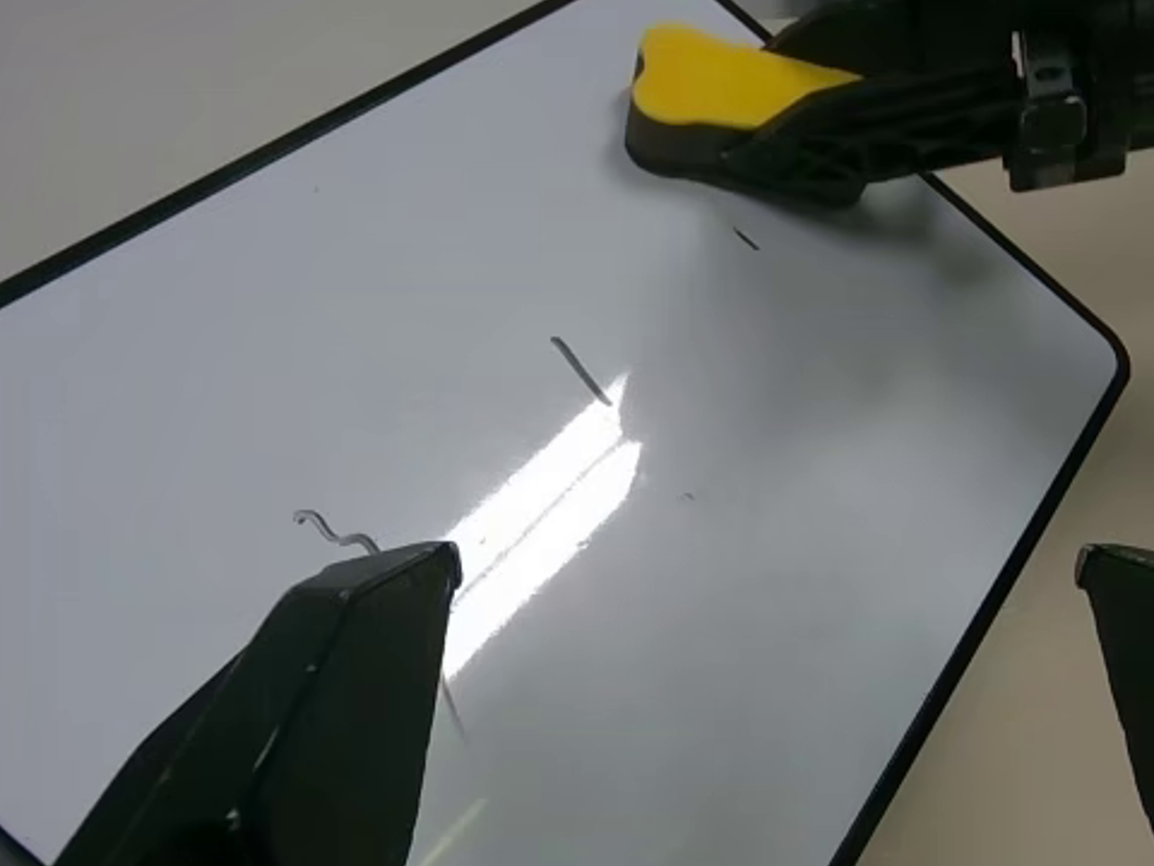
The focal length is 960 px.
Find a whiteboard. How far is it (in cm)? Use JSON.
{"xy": [746, 453], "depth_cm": 23.9}
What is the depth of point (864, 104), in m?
0.228
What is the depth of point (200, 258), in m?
0.210
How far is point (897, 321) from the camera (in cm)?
27.3
